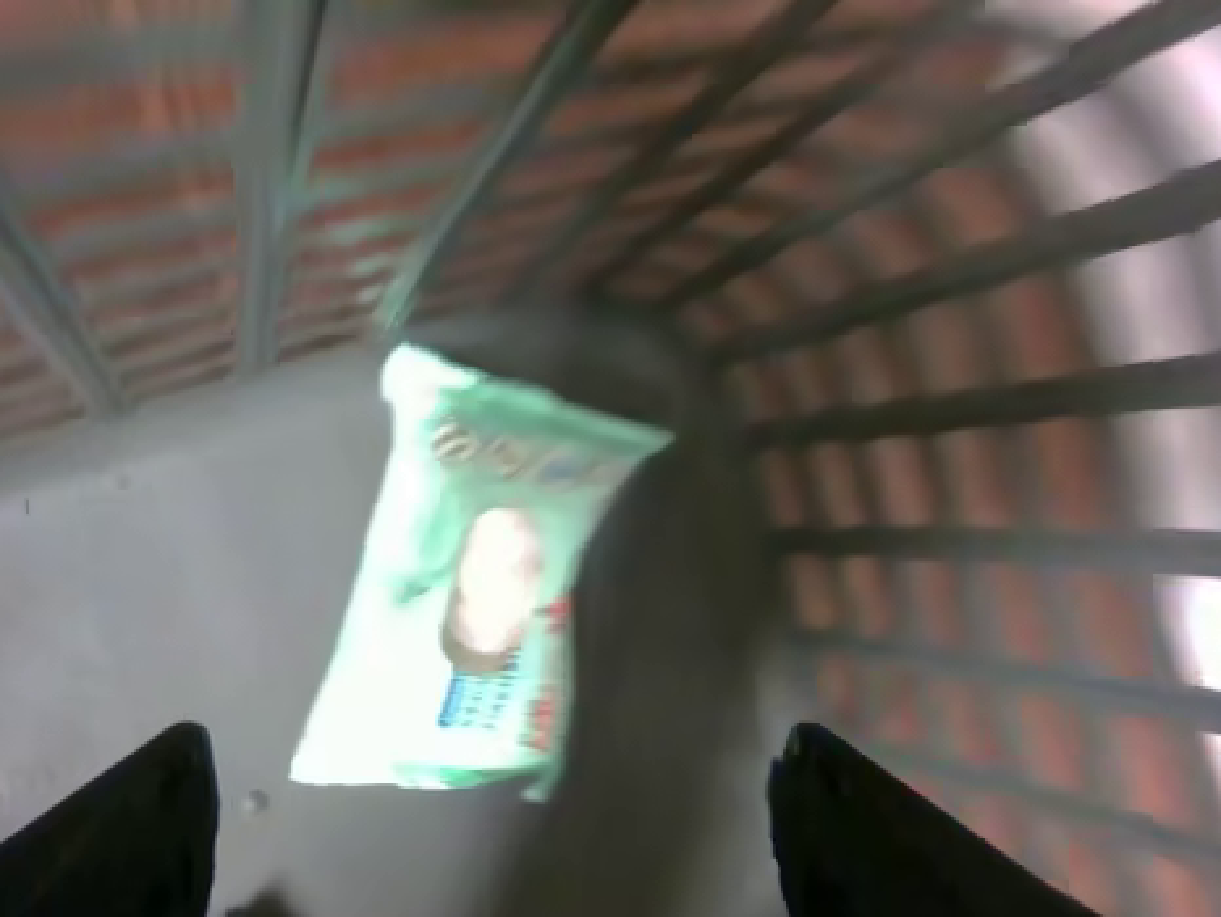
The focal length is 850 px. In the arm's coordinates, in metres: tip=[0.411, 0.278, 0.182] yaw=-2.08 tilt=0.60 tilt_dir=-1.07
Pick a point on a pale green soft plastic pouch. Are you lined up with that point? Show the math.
Pale green soft plastic pouch: at (438, 716)
Going straight down, the gripper lands at: (298, 613)
Gap right in the image ≈ 0.037 m
Gap up in the image ≈ -0.027 m
Image right, in the arm's axes = (cos(yaw), sin(yaw)) = (cos(-2.08), sin(-2.08)) = (-0.487, -0.873)
Image up, in the arm's axes = (-sin(yaw), cos(yaw)) = (0.873, -0.487)
Move = gap right × image right + gap up × image up = 0.037 × (-0.487, -0.873) + (-0.027) × (0.873, -0.487) = (-0.042, -0.019) m
New position = tip + move = (0.411, 0.278) + (-0.042, -0.019) = (0.369, 0.259) m
Distance to move = √((-0.042)² + (-0.019)²) = 0.046 m
Lined up (within 0.02 m)? 0.046 ≥ 0.02, so no
